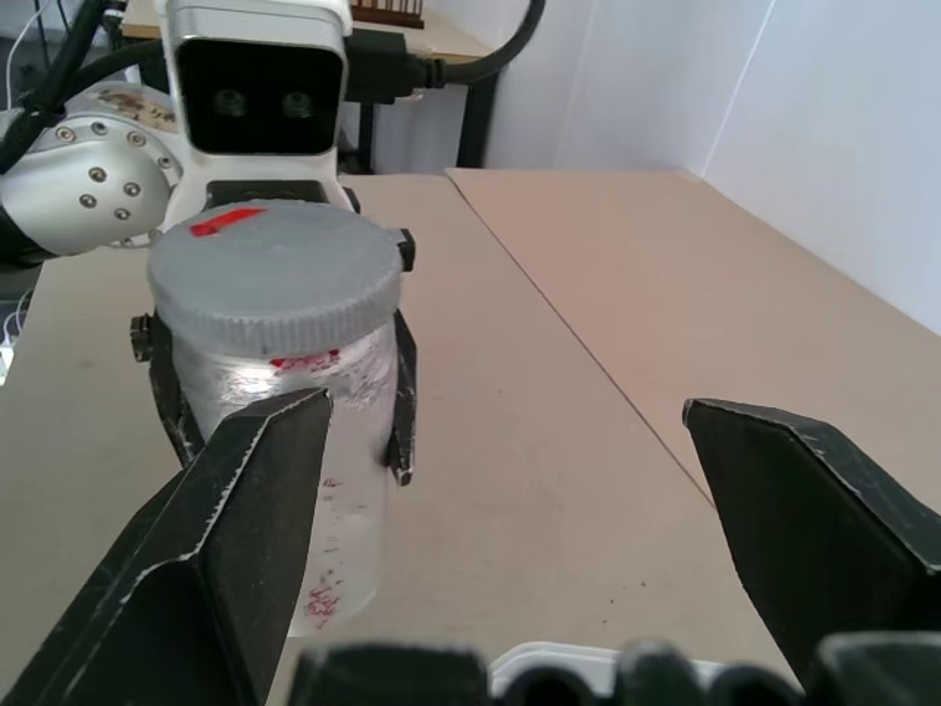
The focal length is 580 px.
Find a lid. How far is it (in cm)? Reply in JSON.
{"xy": [256, 278], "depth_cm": 11.5}
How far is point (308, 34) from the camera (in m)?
0.145
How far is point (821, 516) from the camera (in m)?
0.069
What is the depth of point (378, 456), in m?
0.143
